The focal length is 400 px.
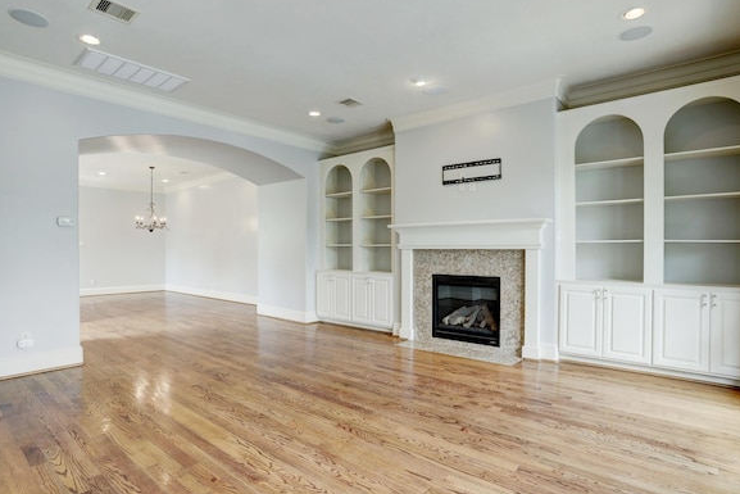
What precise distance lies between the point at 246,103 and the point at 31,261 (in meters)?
2.88

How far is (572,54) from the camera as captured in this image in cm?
384

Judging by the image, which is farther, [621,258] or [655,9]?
[621,258]

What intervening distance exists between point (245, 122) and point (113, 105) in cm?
166

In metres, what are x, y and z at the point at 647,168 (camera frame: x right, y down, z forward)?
(2.72, -0.76, 4.06)

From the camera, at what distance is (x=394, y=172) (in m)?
5.82

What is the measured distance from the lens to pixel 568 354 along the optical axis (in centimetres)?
441

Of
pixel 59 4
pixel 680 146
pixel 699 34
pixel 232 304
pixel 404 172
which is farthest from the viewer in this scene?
pixel 232 304

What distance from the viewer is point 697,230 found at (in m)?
4.12

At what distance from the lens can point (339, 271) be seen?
258 inches

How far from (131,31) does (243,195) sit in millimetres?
6119

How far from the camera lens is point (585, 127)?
15.1 feet

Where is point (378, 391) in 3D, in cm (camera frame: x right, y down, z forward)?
(7, 126, 345)

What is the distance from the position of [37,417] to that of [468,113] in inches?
202

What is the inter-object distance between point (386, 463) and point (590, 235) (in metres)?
3.67

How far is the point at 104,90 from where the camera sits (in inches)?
169

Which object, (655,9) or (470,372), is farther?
(470,372)

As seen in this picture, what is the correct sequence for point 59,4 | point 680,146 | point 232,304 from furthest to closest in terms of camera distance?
point 232,304, point 680,146, point 59,4

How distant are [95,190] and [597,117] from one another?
11469mm

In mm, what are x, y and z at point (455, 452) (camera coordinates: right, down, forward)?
(516, 1243, 2415)

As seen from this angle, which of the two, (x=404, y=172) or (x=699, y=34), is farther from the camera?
(x=404, y=172)

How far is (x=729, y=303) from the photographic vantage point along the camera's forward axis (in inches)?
142

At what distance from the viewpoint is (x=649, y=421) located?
2912 millimetres
